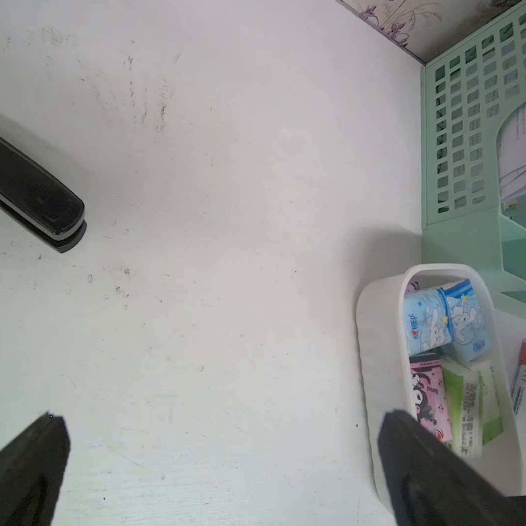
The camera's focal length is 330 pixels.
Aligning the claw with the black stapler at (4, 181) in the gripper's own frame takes 14 centimetres to the left and 2 centimetres up.
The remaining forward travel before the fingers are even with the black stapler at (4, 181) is 14 centimetres.
